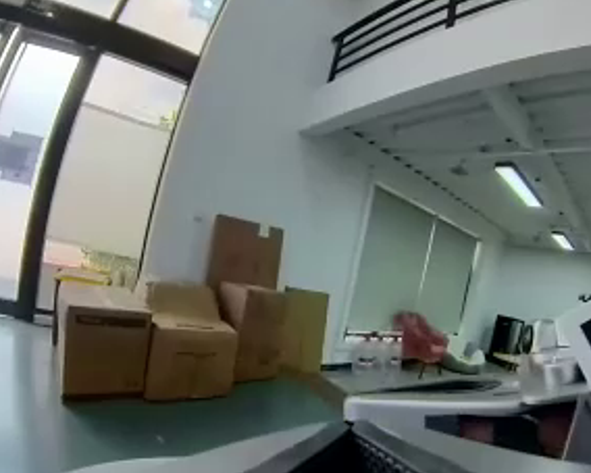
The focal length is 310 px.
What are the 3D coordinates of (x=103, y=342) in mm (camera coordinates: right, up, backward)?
(-1029, -532, -1508)

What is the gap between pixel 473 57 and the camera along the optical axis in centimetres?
167.1

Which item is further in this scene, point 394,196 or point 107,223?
point 394,196

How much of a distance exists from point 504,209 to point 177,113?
188.34 inches

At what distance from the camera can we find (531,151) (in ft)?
7.400

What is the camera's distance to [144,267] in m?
2.667

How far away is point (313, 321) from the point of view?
342.6cm

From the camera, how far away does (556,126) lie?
2086mm

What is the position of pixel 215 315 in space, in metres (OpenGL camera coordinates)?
(-0.589, -0.564, -2.232)

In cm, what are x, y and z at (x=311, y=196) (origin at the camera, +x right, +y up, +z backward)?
(16.4, 43.2, -341.9)

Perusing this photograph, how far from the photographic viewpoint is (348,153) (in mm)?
3651

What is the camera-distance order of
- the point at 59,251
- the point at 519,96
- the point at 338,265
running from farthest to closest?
the point at 338,265 > the point at 59,251 > the point at 519,96

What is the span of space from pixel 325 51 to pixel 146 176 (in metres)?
2.339

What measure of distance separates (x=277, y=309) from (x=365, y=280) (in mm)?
1915

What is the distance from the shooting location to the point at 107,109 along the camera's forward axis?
2588 mm

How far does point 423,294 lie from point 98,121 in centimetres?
480.8

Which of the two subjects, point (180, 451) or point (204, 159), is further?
point (204, 159)

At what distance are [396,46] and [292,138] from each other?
135.2cm

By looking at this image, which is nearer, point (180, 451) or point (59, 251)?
point (180, 451)

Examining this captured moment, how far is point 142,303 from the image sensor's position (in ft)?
6.145

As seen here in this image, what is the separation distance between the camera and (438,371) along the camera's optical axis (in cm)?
419.1

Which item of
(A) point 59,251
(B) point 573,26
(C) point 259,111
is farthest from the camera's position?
(C) point 259,111

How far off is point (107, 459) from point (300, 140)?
307.2 cm
